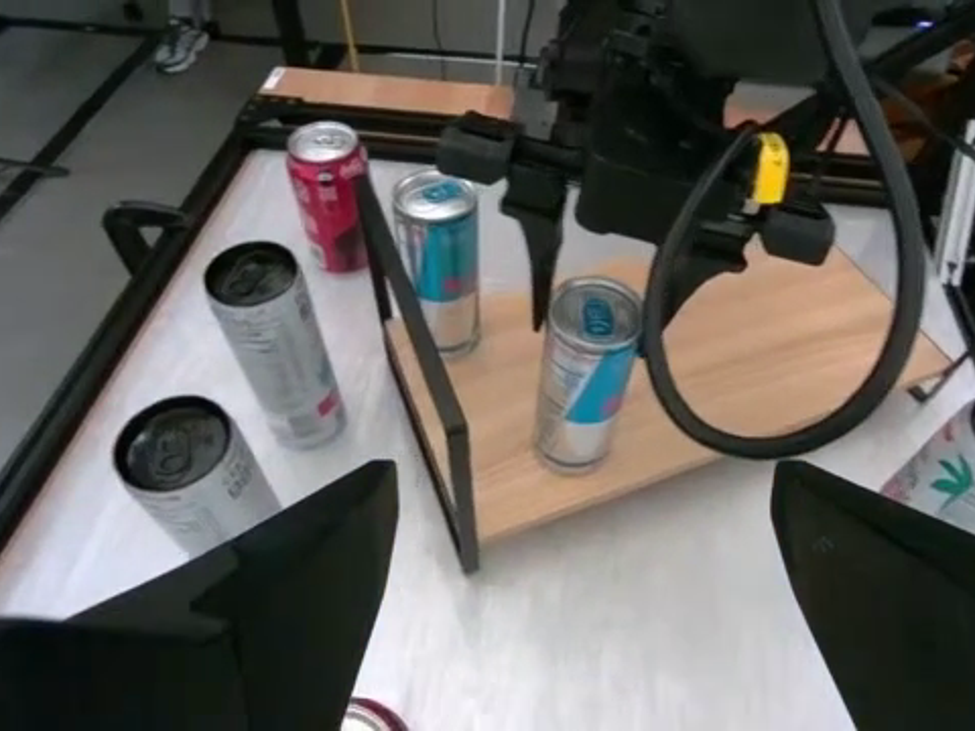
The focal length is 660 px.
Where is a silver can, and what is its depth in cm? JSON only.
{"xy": [181, 455], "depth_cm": 31.3}
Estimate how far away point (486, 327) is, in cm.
51.2
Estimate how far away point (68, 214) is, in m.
1.988
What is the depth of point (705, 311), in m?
0.537
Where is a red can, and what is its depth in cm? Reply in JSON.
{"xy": [326, 153], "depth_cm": 52.1}
